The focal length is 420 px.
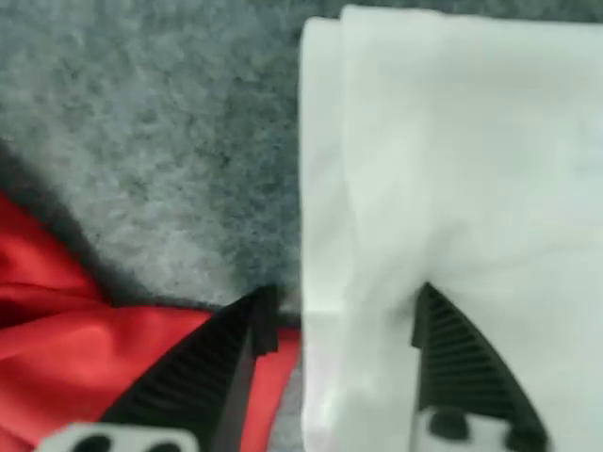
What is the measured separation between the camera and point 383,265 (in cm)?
12.0

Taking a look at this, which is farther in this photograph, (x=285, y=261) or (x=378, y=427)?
(x=378, y=427)

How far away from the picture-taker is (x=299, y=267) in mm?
120

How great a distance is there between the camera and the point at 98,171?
0.351 ft

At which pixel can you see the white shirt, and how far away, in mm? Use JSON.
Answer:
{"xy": [451, 187], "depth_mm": 111}

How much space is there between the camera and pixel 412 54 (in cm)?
9.7

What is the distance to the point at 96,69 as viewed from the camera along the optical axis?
0.10 m

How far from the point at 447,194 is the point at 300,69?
0.05 meters

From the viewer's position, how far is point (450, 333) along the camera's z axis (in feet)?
0.33

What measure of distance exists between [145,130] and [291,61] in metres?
0.04

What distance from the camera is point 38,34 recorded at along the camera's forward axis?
9.4 cm

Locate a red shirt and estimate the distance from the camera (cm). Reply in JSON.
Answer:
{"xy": [85, 357], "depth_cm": 11.3}

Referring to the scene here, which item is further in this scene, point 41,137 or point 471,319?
point 471,319

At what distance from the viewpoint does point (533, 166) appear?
10.9 centimetres

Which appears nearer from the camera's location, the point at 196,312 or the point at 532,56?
the point at 532,56

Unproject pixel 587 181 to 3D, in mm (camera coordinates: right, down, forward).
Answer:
(75, -12, 111)

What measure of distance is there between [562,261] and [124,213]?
0.12 metres

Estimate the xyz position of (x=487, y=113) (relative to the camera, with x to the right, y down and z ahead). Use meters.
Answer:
(0.045, -0.028, 0.103)

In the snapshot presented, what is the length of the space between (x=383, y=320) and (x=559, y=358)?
58mm
